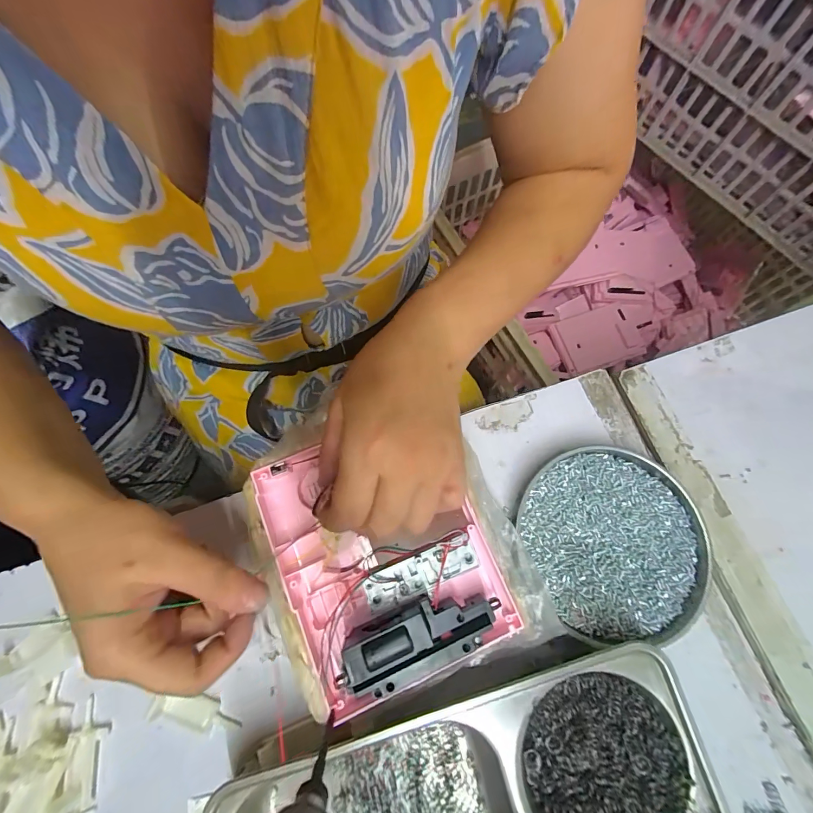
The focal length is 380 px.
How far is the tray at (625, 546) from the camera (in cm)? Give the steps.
Edges: (612, 447), (612, 645)
True size ~ 14.4 cm
Size in pixels = 645 - 447 = 198 px
Depth = focal length * true size / size in pixels = 380 * 14.4 / 198 = 27.6 cm
